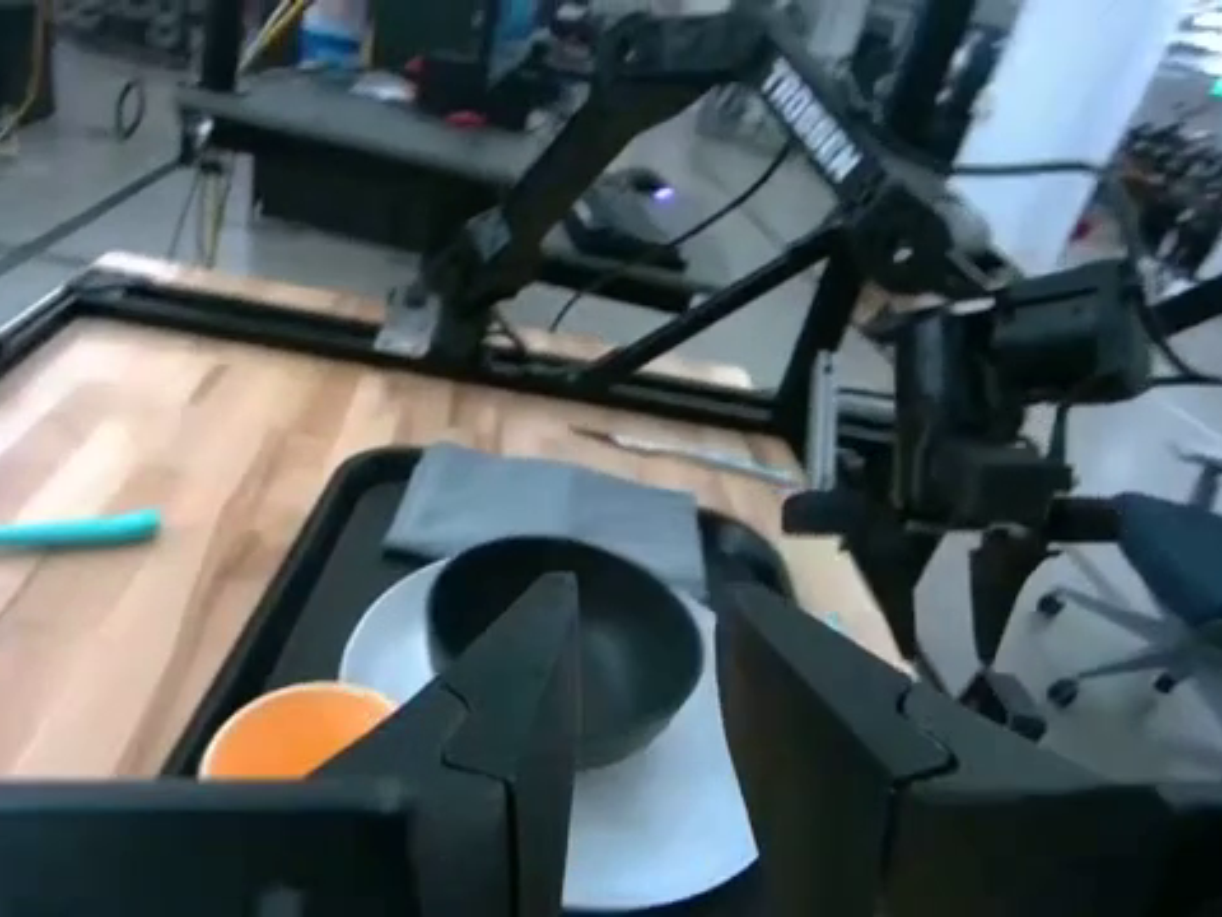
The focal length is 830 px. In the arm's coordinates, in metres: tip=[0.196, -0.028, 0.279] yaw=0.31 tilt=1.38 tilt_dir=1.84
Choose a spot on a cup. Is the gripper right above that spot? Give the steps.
Cup: at (309, 717)
Spot straight below the gripper: below the picture
Error right in the picture ≈ -0.079 m
Error up in the picture ≈ 0.164 m
Picture right, in the arm's axes = (cos(yaw), sin(yaw)) = (cos(0.31), sin(0.31)) = (0.952, 0.305)
Picture up, in the arm's axes = (-sin(yaw), cos(yaw)) = (-0.305, 0.952)
Move = error right × picture right + error up × picture up = -0.079 × (0.952, 0.305) + 0.164 × (-0.305, 0.952) = (-0.125, 0.132) m
New position = tip + move = (0.196, -0.028) + (-0.125, 0.132) = (0.071, 0.104) m
Length of the move = √((-0.125)² + 0.132²) = 0.182 m
Lined up (within 0.02 m)? 0.182 ≥ 0.02, so no
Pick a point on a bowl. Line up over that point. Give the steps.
Bowl: at (637, 632)
Spot straight below the gripper: below the picture
Error right in the picture ≈ 0.084 m
Error up in the picture ≈ 0.288 m
Picture right, in the arm's axes = (cos(yaw), sin(yaw)) = (cos(0.31), sin(0.31)) = (0.952, 0.305)
Picture up, in the arm's axes = (-sin(yaw), cos(yaw)) = (-0.305, 0.952)
Move = error right × picture right + error up × picture up = 0.084 × (0.952, 0.305) + 0.288 × (-0.305, 0.952) = (-0.008, 0.300) m
New position = tip + move = (0.196, -0.028) + (-0.008, 0.300) = (0.188, 0.272) m
Length of the move = √((-0.008)² + 0.300²) = 0.300 m
Lined up to begin with (within 0.02 m)? 0.300 ≥ 0.02, so no
